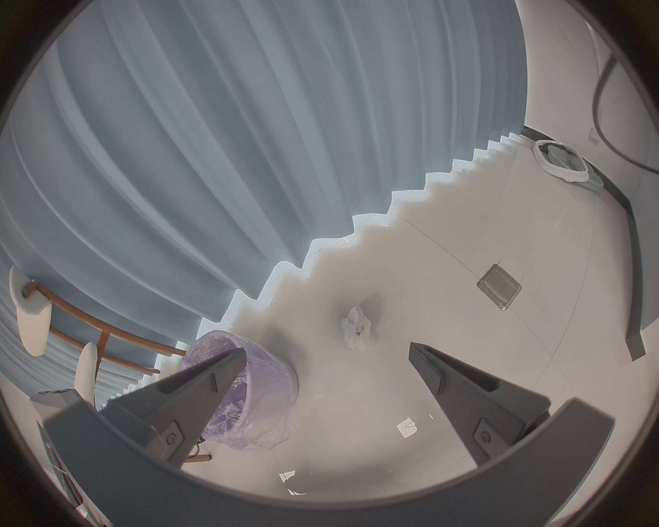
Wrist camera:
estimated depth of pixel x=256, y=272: 61 cm
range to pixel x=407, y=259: 56 cm
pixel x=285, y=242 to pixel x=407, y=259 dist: 40 cm
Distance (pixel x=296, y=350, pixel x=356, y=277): 31 cm
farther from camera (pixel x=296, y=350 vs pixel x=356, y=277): pixel x=356, y=277
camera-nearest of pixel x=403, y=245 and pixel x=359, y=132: pixel x=359, y=132
